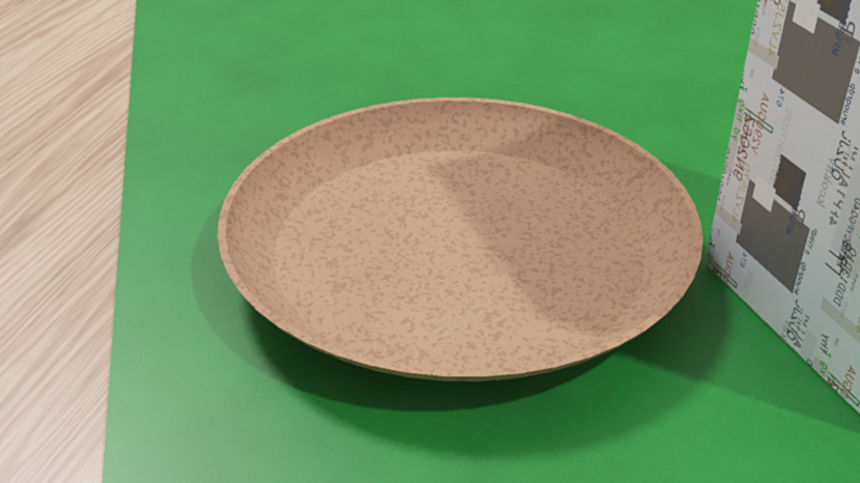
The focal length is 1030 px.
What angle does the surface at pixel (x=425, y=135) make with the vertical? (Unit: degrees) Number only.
50

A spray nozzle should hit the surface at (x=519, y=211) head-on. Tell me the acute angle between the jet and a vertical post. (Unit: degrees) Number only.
0

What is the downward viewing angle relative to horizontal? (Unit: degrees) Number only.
36

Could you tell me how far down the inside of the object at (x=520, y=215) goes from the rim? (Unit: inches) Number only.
0.5

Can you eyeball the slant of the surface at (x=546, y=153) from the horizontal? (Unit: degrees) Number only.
38

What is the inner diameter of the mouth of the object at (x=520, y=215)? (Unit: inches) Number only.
5.7

